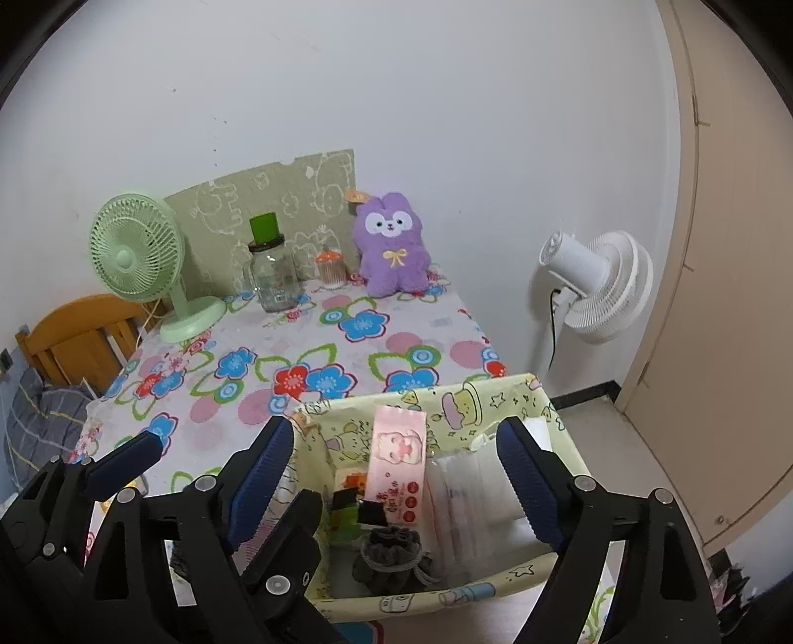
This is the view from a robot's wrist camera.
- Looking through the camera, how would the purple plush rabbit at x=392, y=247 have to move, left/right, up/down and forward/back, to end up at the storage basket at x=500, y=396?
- Right: 90 millimeters, down: 217 millimeters, back: 315 millimeters.
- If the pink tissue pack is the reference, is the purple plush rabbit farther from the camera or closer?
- Farther.
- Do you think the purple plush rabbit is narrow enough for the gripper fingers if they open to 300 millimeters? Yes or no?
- Yes.
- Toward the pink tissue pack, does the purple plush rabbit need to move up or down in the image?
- Down.
